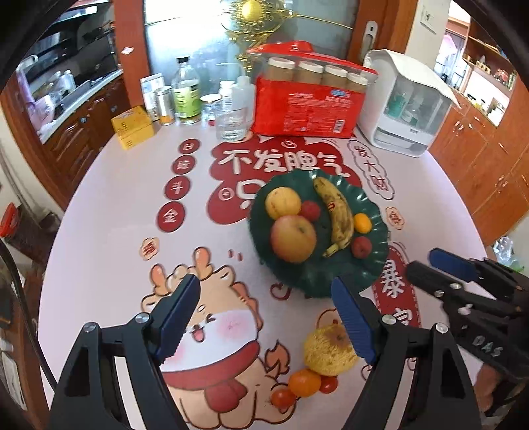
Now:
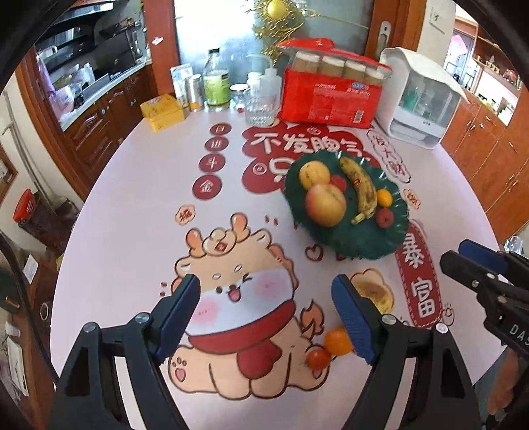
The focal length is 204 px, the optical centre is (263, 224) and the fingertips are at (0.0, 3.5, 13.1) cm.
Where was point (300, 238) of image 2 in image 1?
[265, 275]
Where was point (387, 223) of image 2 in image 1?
[364, 253]
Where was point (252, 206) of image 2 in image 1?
[216, 238]
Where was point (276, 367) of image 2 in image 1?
[243, 403]
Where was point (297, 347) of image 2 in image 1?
[262, 386]
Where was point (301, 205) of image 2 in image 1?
[267, 240]
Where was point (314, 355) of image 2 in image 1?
[279, 395]
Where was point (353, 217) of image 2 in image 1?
[325, 249]
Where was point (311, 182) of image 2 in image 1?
[278, 213]
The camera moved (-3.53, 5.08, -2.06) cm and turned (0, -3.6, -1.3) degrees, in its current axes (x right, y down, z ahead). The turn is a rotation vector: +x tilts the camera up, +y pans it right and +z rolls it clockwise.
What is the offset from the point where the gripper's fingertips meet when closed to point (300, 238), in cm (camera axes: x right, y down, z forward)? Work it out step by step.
Match in image 1: (265, 275)
Lens distortion: small
Corrected for the turn = (265, 275) rotated by (0, 3.6, 1.3) degrees = (277, 275)
Shift in y = 275 − 238 = 37 px
Pixels from centre = 275 − 224 = 51 px
Depth = (focal length × move down − pixels from centre × move ahead) / shift = (204 × 5.08 − 51 × (-2.06)) / 37 = (1036.32 − (-105.06)) / 37 = 1141.38 / 37 = 30.8 cm
Right of the camera = (x − centre x) × depth / focal length = (300 − 263) × 30.8 / 204 = 5.6 cm
Down from the camera = (y − centre y) × depth / focal length = (238 − 224) × 30.8 / 204 = 2.1 cm
Offset = (right, down, depth) − fingertips = (5.6, 2.1, 30.8) − (0.0, 3.5, 13.1) = (5.6, -1.4, 17.7) cm
Between the fingers? no
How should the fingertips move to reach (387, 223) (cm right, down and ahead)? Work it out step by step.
Match in image 1: (364, 253)
Lens distortion: too large to triangulate
Estimated depth ≈ 29.5 cm
Right of the camera ≈ 20.8 cm
Down from the camera ≈ -0.2 cm
Offset = (right, down, depth) − fingertips = (20.8, -0.2, 29.5) − (0.0, 3.5, 13.1) = (20.8, -3.7, 16.4) cm
Between the fingers? no
